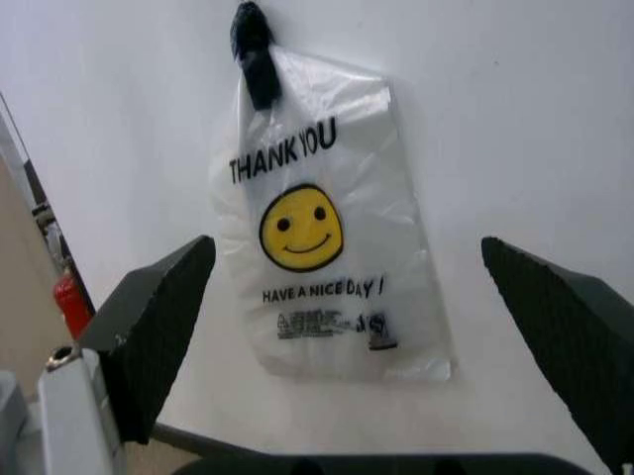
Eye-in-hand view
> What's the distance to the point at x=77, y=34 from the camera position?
0.568 m
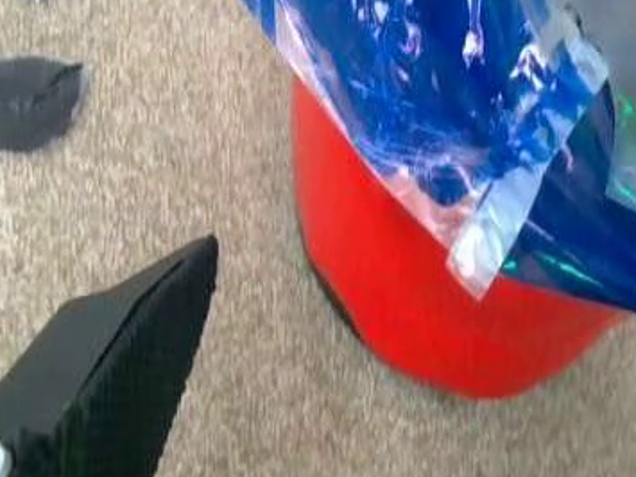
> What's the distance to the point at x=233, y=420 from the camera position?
0.266 m
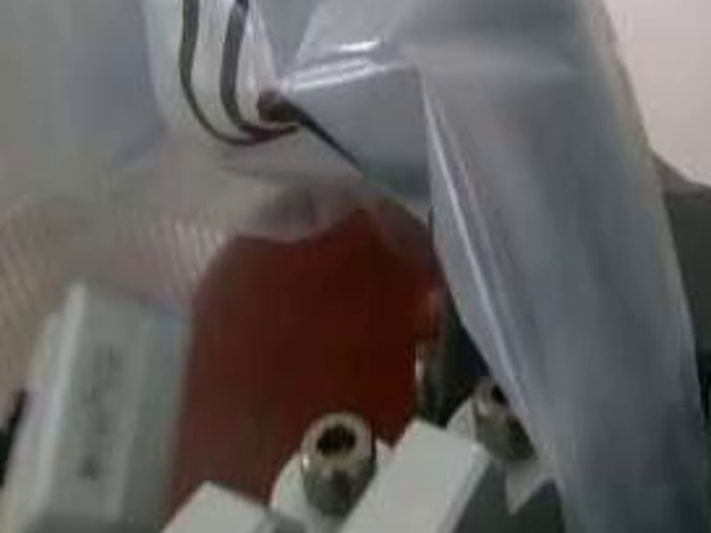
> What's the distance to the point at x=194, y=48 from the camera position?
0.121 m
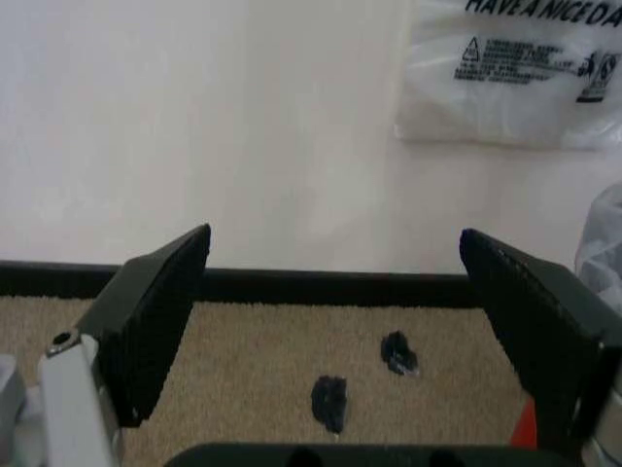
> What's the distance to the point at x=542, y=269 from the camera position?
0.089 m
